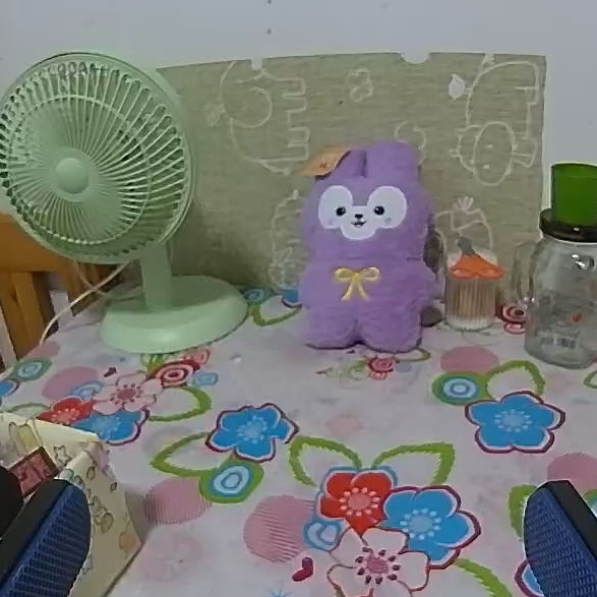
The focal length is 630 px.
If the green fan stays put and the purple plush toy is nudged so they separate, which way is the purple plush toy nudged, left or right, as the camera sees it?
Right

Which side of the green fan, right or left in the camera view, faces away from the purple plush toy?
Left

